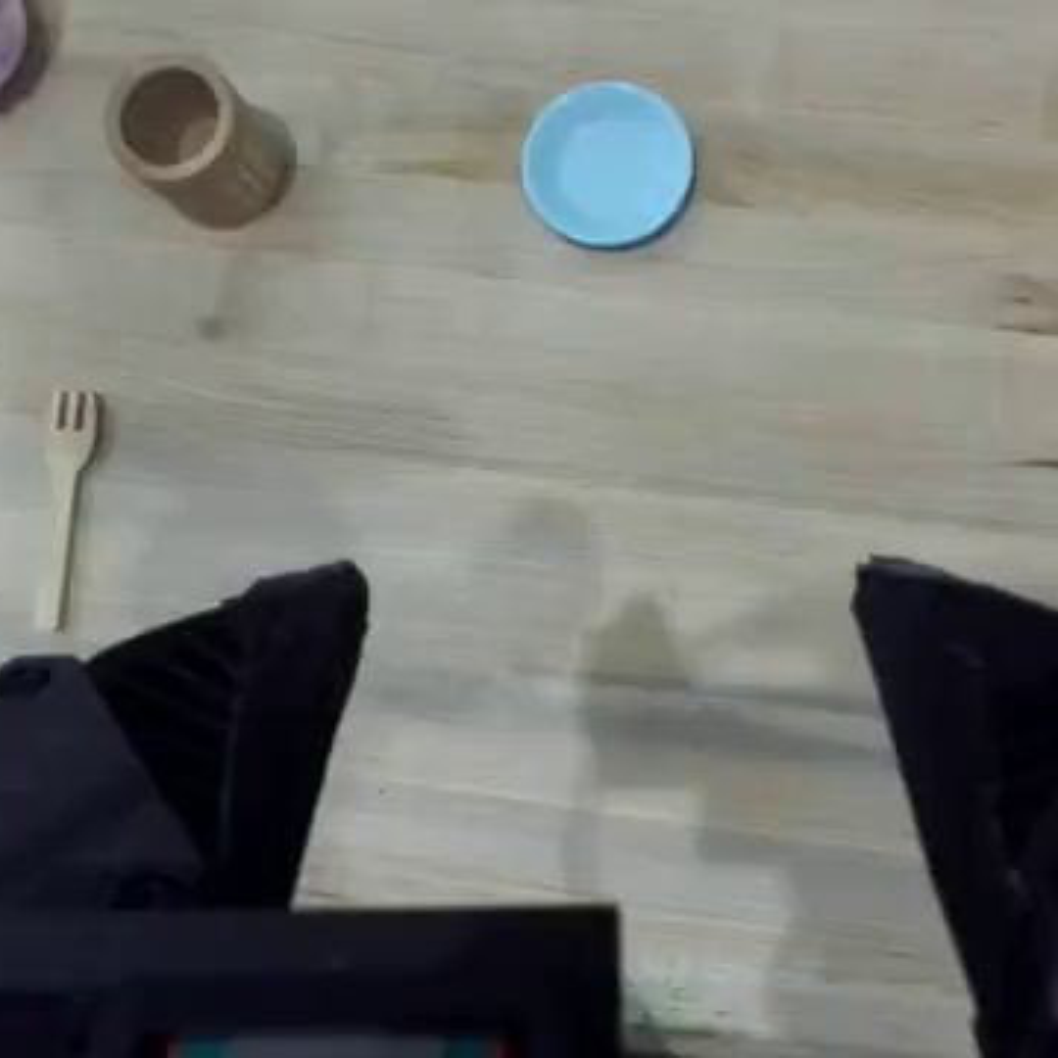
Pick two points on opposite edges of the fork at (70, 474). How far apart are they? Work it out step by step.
True size ≈ 10.7 cm
Opposite edges: (63, 619), (74, 393)
Size in pixels = sqrt((74 - 63)^2 + (619 - 393)^2) = 226 px
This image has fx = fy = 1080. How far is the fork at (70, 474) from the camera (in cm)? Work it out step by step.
Distance = focal length * true size / size in pixels = 1080 * 10.7 / 226 = 51.1 cm
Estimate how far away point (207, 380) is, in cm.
50.9
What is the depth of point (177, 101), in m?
0.479
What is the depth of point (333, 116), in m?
0.518
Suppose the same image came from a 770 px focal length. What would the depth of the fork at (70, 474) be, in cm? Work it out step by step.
Distance = focal length * true size / size in pixels = 770 * 10.7 / 226 = 36.5 cm
